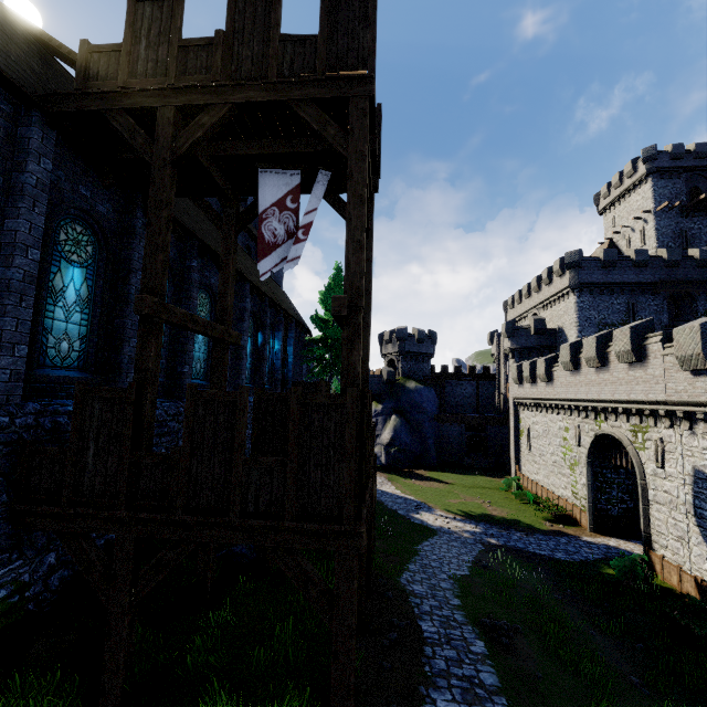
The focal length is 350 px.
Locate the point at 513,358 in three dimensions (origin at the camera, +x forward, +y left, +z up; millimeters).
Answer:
(43031, -19431, -605)

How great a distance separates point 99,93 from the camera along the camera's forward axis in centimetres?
711

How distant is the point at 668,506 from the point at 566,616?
8.37m

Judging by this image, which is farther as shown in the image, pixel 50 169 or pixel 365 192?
pixel 50 169

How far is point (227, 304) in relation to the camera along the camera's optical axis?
9.49m

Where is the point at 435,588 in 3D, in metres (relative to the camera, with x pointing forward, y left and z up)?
(12.18, -2.84, -8.09)

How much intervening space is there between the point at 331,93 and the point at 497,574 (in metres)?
17.8

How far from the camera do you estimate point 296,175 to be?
891cm

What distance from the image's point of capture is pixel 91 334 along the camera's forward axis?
9062 millimetres

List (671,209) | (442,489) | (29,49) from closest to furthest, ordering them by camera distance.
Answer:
1. (29,49)
2. (442,489)
3. (671,209)

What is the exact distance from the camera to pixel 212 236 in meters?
15.5

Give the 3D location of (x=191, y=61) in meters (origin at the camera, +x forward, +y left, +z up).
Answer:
(6.99, 3.20, 5.78)

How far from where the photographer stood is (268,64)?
6855 millimetres

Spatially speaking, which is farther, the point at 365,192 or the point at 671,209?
the point at 671,209

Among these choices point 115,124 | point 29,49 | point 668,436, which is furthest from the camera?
point 668,436

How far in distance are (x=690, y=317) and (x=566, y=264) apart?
13208 mm

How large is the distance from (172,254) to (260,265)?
16.2 ft

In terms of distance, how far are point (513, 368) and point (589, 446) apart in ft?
41.6

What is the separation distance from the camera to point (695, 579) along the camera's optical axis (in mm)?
14867

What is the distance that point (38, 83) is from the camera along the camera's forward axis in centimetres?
765

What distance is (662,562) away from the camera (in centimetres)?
1667

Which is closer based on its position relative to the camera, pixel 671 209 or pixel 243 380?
pixel 243 380

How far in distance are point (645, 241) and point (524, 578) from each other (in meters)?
46.7
